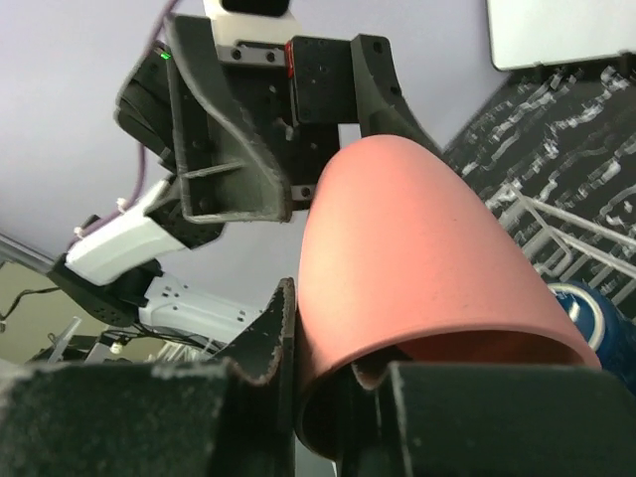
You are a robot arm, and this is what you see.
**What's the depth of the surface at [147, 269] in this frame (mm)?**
516 mm

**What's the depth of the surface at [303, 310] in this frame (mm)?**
106 mm

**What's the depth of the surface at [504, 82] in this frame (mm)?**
755 mm

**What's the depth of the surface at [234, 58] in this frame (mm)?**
189 mm

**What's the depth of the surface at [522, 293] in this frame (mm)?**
84 mm

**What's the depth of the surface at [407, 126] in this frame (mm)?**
184 mm

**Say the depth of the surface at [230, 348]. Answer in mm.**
87 mm

